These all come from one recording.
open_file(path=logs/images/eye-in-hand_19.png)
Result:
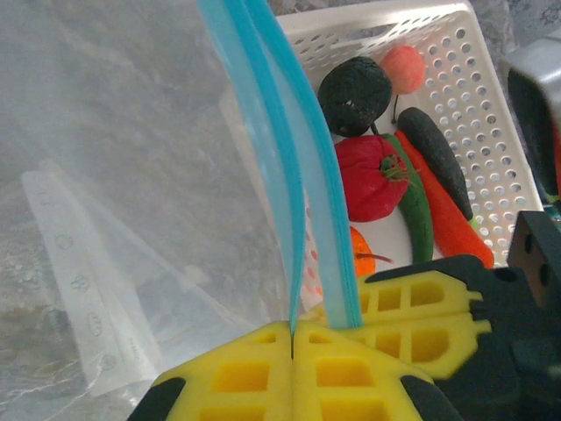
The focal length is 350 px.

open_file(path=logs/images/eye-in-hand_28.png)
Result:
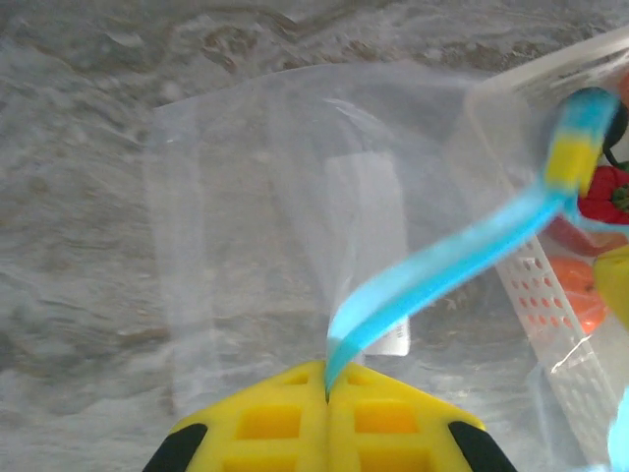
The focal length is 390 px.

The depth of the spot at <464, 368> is 13 inches.
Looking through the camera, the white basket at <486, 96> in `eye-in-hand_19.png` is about 13 inches away.
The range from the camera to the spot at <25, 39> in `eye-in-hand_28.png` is 14 inches.
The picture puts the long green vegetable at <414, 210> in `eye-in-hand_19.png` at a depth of 13 inches.
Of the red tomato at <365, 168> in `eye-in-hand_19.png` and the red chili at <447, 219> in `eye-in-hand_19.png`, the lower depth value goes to the red tomato.
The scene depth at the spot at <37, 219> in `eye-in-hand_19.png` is 8 inches.
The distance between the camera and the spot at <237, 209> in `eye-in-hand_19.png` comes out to 11 inches.
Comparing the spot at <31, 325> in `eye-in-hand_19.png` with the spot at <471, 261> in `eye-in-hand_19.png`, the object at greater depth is the spot at <31, 325> in `eye-in-hand_19.png`.
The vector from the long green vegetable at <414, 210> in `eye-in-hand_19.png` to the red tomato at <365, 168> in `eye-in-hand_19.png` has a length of 4 inches.
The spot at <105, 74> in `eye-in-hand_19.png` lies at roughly 9 inches from the camera.
